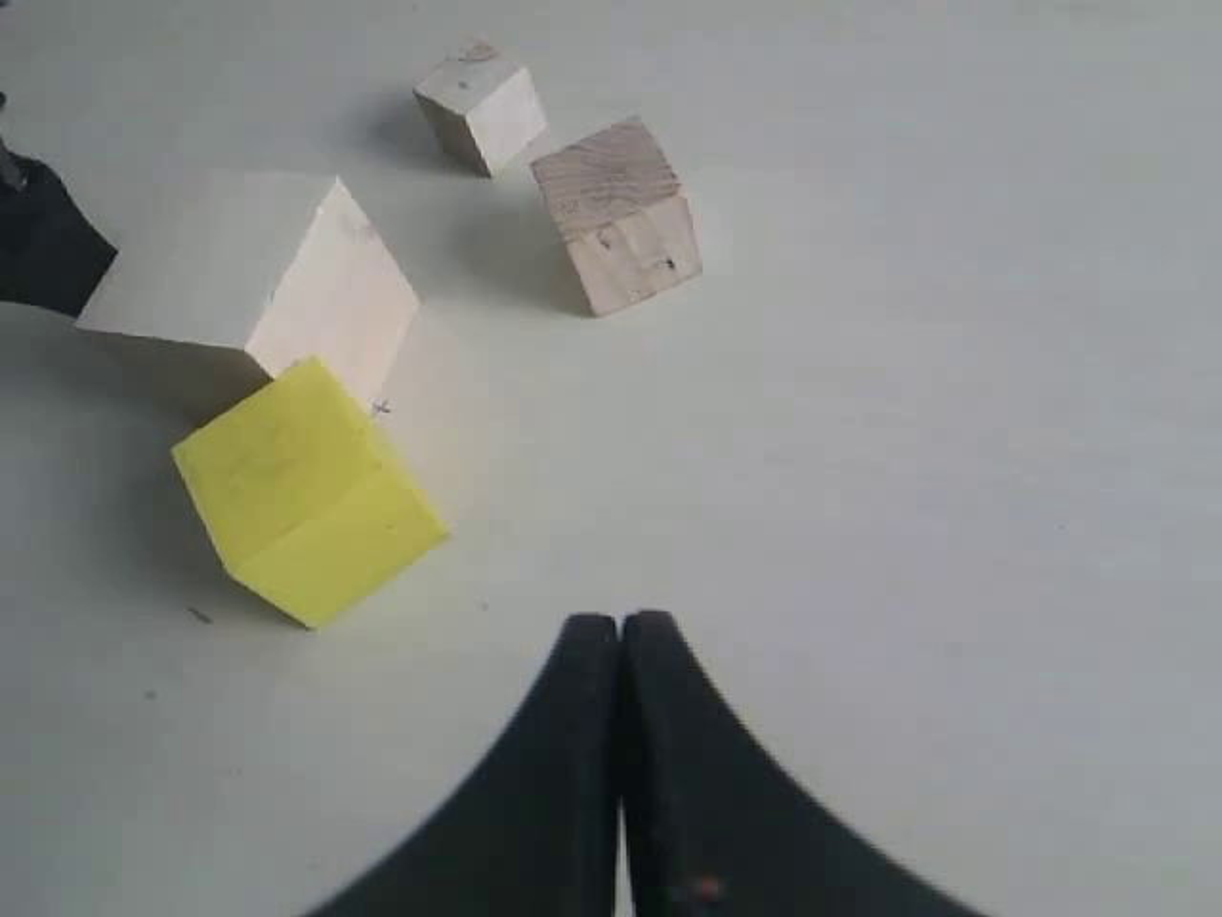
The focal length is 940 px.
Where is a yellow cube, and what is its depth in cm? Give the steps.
Pixel: (306, 493)
Edge pixels: (238, 403), (367, 593)
Apparent size = √((367 - 238)² + (593 - 403)²) = 230 px
Real size ≈ 8.2 cm
Depth = focal length · real size / apparent size = 940 · 8.2 / 230 = 33.5 cm
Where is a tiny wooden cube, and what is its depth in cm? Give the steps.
Pixel: (480, 107)
Edge pixels: (441, 142), (528, 69)
Apparent size = √((528 - 441)² + (142 - 69)²) = 114 px
Real size ≈ 5.5 cm
Depth = focal length · real size / apparent size = 940 · 5.5 / 114 = 45.4 cm
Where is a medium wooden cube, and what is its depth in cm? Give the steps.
Pixel: (615, 213)
Edge pixels: (587, 136), (656, 294)
Apparent size = √((656 - 587)² + (294 - 136)²) = 172 px
Real size ≈ 6.8 cm
Depth = focal length · real size / apparent size = 940 · 6.8 / 172 = 37.2 cm
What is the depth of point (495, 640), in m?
0.333
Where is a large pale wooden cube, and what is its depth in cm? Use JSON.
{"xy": [258, 289], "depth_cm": 32.9}
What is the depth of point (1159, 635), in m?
0.285
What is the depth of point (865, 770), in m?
0.284
